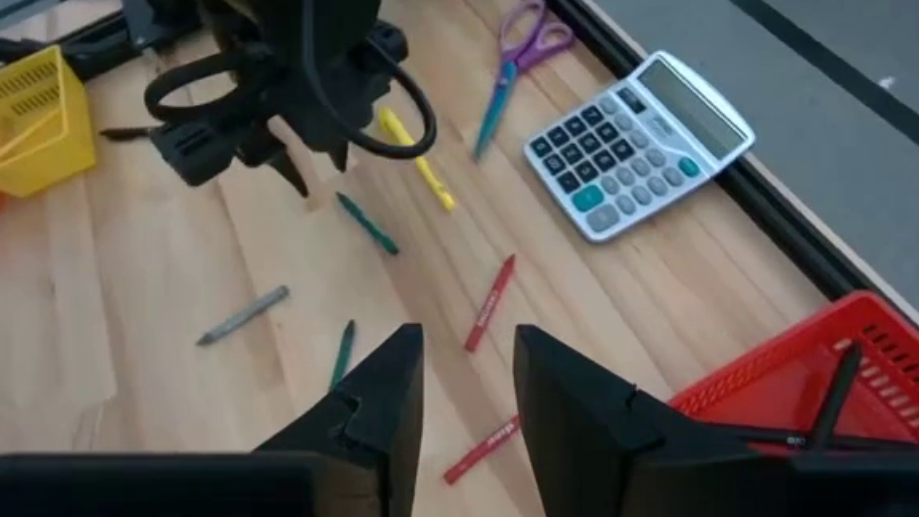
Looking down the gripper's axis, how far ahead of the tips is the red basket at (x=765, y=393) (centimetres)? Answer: About 19.7 centimetres
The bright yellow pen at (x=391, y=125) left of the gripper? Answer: Yep
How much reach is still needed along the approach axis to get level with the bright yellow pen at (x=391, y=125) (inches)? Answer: About 16.4 inches
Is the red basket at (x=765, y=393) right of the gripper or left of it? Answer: Right
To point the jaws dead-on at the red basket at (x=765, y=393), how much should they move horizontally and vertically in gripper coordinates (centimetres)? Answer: 22.0 centimetres right / 15.3 centimetres down
